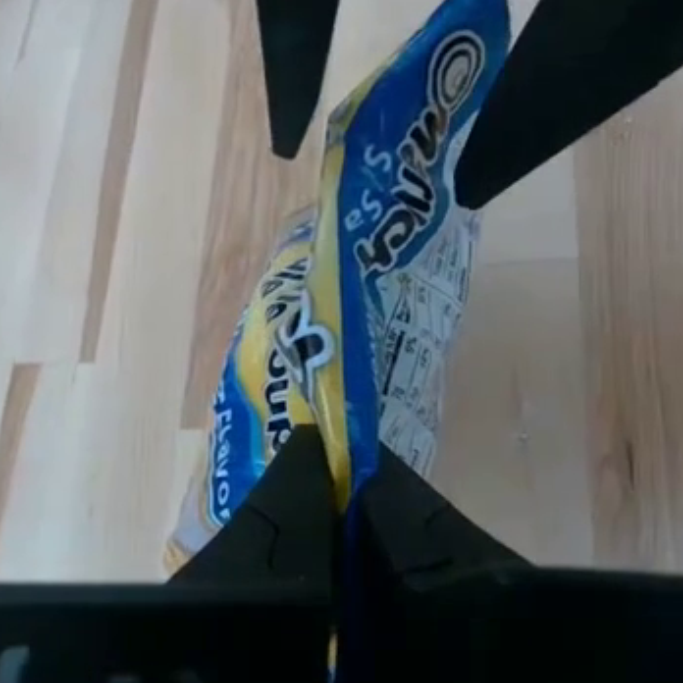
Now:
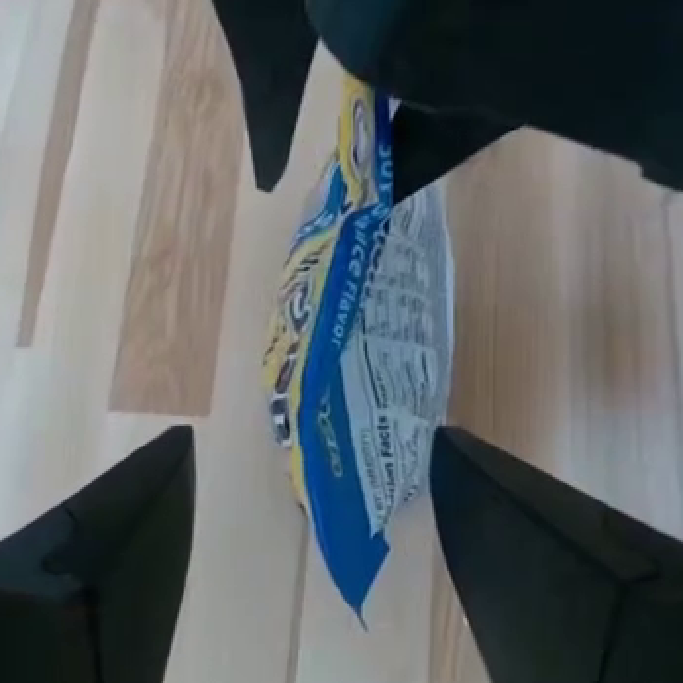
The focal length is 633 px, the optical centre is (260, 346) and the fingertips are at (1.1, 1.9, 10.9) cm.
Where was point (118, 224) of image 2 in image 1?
[186, 221]
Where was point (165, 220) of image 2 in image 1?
[238, 212]
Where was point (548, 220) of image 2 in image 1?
out of view
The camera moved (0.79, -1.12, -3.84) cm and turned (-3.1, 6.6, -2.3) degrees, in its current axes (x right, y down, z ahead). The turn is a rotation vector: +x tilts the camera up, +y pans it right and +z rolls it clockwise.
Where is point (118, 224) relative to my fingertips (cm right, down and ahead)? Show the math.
Same point in image 1: (186, 221)
Lens distortion: small
Without the rotation = (186, 221) rotated by (3.1, -6.6, 2.3) degrees = (115, 178)
Shift in y = 178 - 224 = -46 px
Pixels from centre = 178 - 346 = -168 px
Depth = (focal length * move down - pixels from centre * move ahead) / shift = (633 * (-1.12) - (-168) * (-3.84)) / (-46) = (-708.96 - 645.12) / (-46) = -1354.08 / (-46) = 29.4 cm
Right of the camera = (x - centre x) * depth / focal length = (118 - 260) * 29.4 / 633 = -6.6 cm
Down from the camera = (y - centre y) * depth / focal length = (224 - 346) * 29.4 / 633 = -5.7 cm
Offset = (right, down, depth) - fingertips = (-6.6, -5.7, 29.4) - (1.1, 1.9, 10.9) = (-7.7, -7.6, 18.5) cm
Is that point where the fingertips would close? no
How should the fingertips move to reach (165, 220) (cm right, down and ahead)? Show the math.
Same point in image 1: (238, 212)
Lens distortion: small
Without the rotation = (238, 212) rotated by (3.1, -6.6, 2.3) degrees = (170, 172)
Shift in y = 172 - 220 = -48 px
Pixels from centre = 172 - 346 = -174 px
Depth = (focal length * move down - pixels from centre * move ahead) / shift = (633 * (-1.12) - (-174) * (-3.84)) / (-48) = (-708.96 - 668.16) / (-48) = -1377.12 / (-48) = 28.7 cm
Right of the camera = (x - centre x) * depth / focal length = (165 - 260) * 28.7 / 633 = -4.3 cm
Down from the camera = (y - centre y) * depth / focal length = (220 - 346) * 28.7 / 633 = -5.7 cm
Offset = (right, down, depth) - fingertips = (-4.3, -5.7, 28.7) - (1.1, 1.9, 10.9) = (-5.4, -7.6, 17.8) cm
Is that point where the fingertips would close? no
